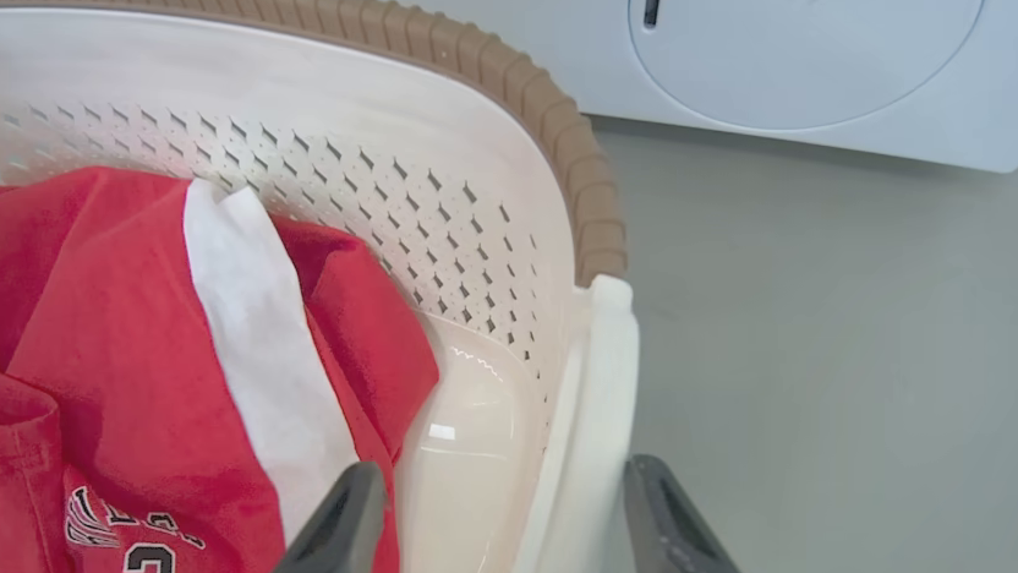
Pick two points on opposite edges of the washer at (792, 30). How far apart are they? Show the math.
Actual size ≈ 10.6 cm
Edges: (631, 30), (969, 30)
Size in pixels = 969 − 631 = 338 px
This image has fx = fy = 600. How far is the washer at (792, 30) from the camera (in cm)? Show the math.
Depth = focal length × actual size ÷ size in pixels = 600 × 10.6 ÷ 338 = 18.8 cm
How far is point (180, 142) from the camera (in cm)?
19.6
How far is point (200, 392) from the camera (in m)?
0.20
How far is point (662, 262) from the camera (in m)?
0.28
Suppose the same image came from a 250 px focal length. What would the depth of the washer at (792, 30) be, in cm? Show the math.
Depth = focal length × actual size ÷ size in pixels = 250 × 10.6 ÷ 338 = 7.8 cm
